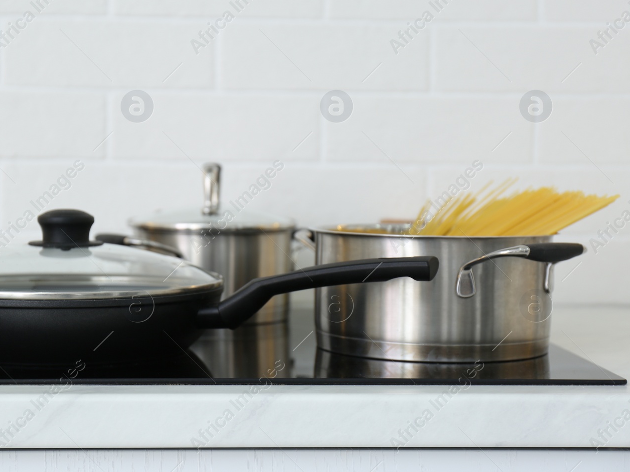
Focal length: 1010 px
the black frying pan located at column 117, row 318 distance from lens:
765 mm.
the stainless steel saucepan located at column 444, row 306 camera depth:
809 mm.
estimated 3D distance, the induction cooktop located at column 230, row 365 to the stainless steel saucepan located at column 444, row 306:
177 mm.
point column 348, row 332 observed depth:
847 mm.
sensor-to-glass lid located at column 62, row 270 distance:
791 mm.
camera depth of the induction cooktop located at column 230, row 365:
807 mm.
